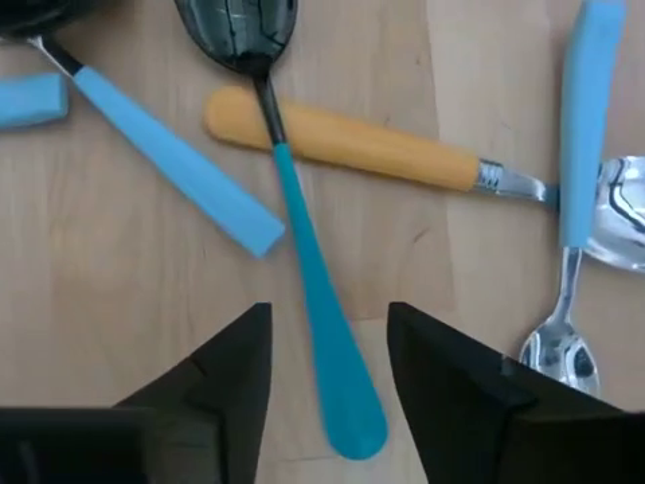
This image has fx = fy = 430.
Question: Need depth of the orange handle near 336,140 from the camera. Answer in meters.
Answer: 0.147 m.

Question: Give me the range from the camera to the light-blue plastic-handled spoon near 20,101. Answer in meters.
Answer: 0.140 m.

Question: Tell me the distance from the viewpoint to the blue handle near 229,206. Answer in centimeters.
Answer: 14.3 cm.

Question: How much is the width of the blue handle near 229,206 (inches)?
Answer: 0.5 in.

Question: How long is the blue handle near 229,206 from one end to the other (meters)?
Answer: 0.087 m.

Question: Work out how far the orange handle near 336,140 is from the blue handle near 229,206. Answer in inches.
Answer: 1.7 in.

